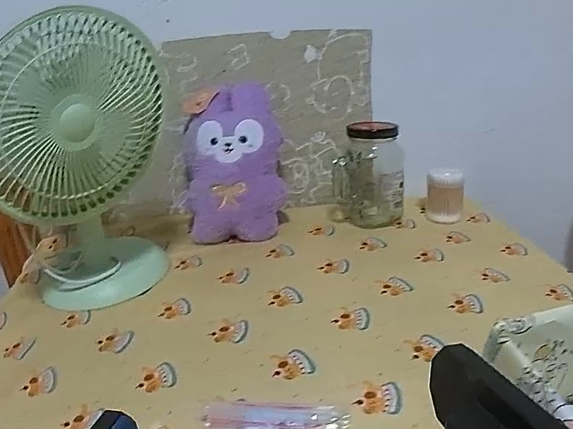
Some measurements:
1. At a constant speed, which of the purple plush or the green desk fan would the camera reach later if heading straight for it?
the purple plush
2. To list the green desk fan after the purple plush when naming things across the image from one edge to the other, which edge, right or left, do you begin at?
right
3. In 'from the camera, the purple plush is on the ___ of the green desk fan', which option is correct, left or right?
right
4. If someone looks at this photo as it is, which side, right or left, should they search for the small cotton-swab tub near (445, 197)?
right
